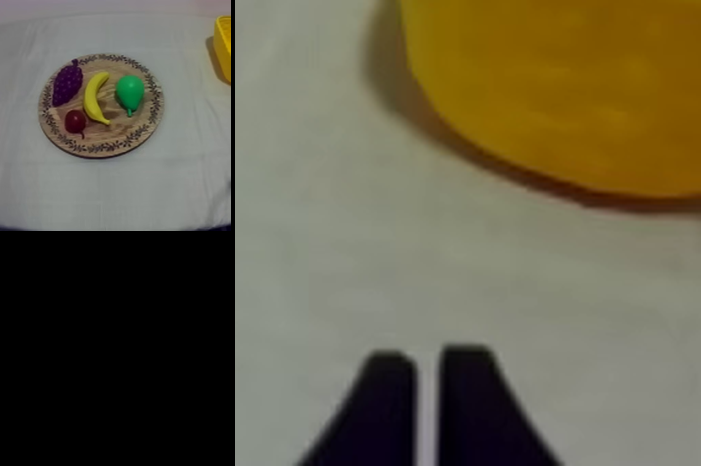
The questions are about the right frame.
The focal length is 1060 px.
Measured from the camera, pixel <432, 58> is 34.8 cm away.
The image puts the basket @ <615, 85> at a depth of 32.0 cm.
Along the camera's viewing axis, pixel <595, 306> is 33.9 cm out.
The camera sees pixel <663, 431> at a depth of 31.3 cm.
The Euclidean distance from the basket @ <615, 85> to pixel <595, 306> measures 7.1 cm.
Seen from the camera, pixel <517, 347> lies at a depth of 32.4 cm.
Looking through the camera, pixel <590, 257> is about 35.2 cm away.
